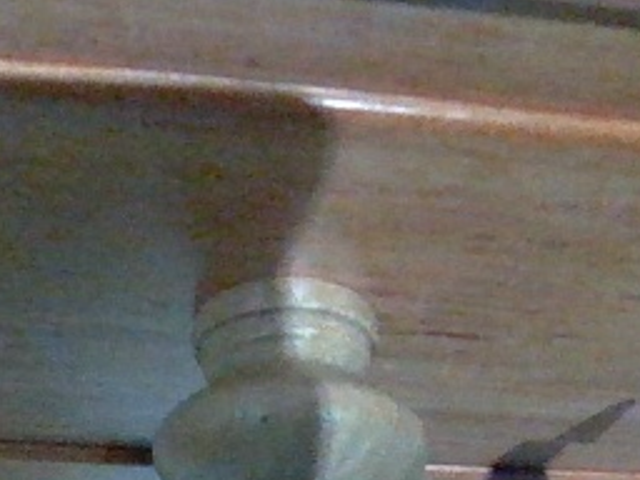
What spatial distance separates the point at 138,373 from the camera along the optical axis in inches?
3.95

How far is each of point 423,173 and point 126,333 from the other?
0.112 feet

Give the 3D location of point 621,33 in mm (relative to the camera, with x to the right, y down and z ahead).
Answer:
(20, -14, 68)

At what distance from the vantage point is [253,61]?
6.6 centimetres

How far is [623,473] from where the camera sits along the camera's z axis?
13.6 cm

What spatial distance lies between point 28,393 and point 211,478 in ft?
0.09

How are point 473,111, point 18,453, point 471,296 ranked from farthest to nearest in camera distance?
point 18,453, point 471,296, point 473,111

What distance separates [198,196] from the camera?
3.00 inches

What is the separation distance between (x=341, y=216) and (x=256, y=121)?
1.3 cm

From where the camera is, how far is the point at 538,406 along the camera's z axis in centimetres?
11.5

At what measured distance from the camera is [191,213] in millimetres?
78

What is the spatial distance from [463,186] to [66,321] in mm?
38

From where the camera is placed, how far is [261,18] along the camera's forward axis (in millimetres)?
64

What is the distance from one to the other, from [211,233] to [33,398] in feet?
0.12

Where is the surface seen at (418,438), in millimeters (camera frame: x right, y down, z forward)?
(9, 18, 91)

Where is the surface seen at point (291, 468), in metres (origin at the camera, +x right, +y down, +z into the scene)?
(-0.003, 0.019, 0.085)

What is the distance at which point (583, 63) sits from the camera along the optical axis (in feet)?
0.23

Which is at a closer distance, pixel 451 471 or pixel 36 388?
pixel 36 388

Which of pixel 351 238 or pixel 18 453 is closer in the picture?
pixel 351 238

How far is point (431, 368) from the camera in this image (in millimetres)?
105

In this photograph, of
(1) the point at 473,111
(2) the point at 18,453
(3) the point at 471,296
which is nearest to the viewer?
(1) the point at 473,111

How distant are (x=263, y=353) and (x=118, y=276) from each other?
0.01 metres
